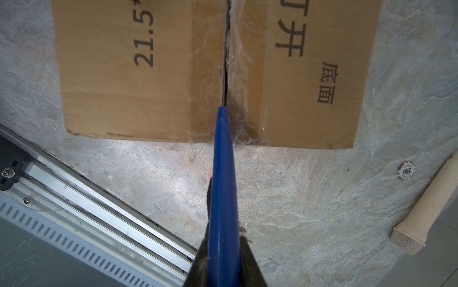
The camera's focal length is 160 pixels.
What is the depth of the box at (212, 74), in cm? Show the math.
Actual size ≈ 21.4 cm
Opposite edges: (59, 74), (366, 74)
Size in pixels = 366 - 59 = 307 px
Distance = focal length · actual size / size in pixels = 160 · 21.4 / 307 = 11.2 cm
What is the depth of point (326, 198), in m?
0.349
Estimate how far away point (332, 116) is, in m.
0.122
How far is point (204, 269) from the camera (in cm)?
6.5
